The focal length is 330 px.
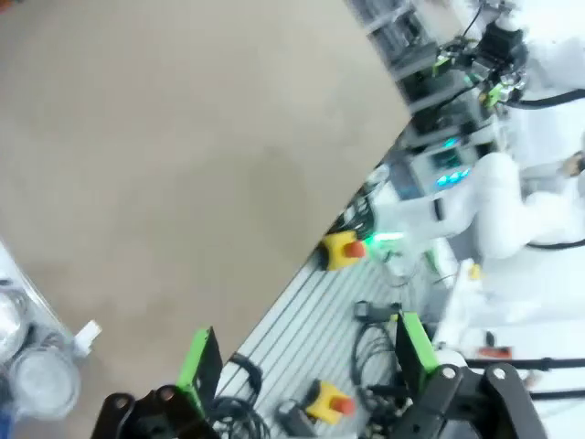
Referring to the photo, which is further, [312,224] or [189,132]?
[312,224]

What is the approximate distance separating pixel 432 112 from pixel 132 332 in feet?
9.157

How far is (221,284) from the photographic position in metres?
0.440

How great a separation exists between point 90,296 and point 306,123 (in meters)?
0.460

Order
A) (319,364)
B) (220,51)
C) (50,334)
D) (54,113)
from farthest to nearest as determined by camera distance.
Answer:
1. (319,364)
2. (220,51)
3. (54,113)
4. (50,334)

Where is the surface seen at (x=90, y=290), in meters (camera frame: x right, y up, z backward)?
(-0.238, -0.062, -0.324)

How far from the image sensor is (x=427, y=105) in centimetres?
237.3

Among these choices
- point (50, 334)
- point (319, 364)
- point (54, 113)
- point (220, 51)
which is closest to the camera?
point (50, 334)

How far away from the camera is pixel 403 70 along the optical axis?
7.798ft

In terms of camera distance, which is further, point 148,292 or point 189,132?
point 189,132

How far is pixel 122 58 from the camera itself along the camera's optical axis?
1.197ft

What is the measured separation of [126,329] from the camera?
1.132 ft

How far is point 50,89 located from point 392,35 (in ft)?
10.069

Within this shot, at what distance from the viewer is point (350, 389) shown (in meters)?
0.777

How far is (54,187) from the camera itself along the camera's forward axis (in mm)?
305

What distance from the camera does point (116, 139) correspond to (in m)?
0.360

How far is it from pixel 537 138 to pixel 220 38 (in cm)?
263.3

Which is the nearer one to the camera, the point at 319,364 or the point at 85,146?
the point at 85,146

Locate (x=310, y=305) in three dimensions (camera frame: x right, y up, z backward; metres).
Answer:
(0.025, -0.153, -0.729)

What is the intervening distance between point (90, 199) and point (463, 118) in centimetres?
268.0

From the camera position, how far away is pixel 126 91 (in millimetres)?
370

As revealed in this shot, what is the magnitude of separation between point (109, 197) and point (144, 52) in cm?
22.0

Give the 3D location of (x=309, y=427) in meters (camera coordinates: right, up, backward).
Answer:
(0.022, -0.407, -0.625)
